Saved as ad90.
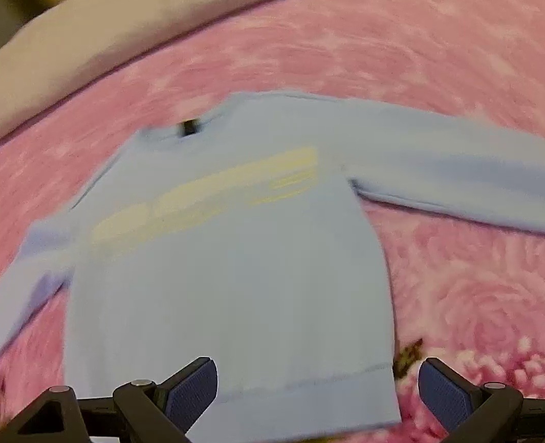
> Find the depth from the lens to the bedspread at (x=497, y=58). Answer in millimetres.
522
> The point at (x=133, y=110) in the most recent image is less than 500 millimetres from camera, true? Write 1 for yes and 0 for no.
0
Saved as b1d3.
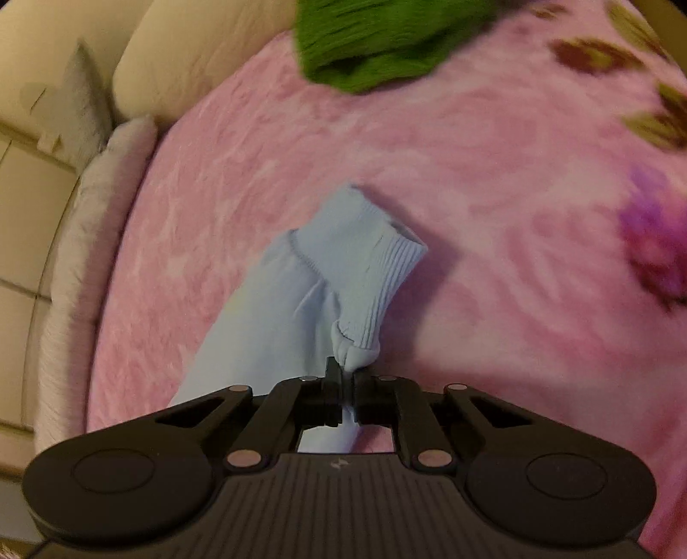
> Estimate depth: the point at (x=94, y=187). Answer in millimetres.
604
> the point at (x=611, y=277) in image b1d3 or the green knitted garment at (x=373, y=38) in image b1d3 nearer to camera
point at (x=611, y=277) in image b1d3
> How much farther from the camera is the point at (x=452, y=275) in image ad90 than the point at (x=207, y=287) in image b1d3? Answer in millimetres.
93
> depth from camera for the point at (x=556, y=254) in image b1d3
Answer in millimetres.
103
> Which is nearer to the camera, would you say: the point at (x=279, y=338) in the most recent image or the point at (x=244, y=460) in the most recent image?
point at (x=244, y=460) in the most recent image
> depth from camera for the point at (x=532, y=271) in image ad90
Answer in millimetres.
342
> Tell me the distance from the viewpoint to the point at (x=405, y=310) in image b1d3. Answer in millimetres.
134
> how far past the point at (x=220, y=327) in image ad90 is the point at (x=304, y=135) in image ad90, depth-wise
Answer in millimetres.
123
